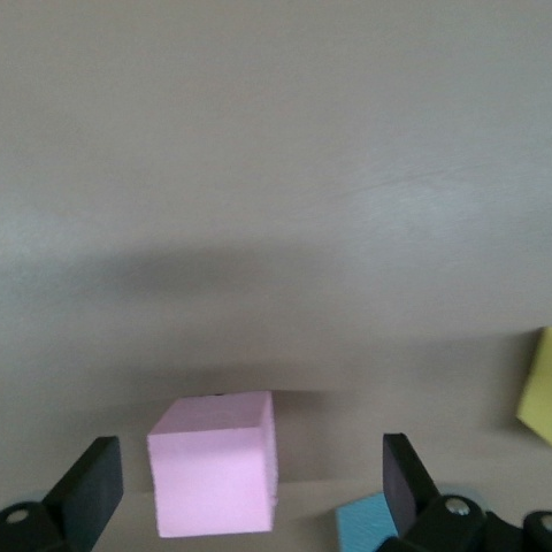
distance left right from fingers to the blue block? [metres]
Answer:
right by 0.063
What is the lateral distance, with direction, from the gripper tips to the matte pink cube? [metres]
Answer:
left by 0.025
How much further along its pointing direction must the tool tip go to reach the level of the blue block? [metres]
Answer:
0.098
In the direction the fingers point, how far is the matte pink cube ahead of the jaws? [metres]
Answer:
0.061
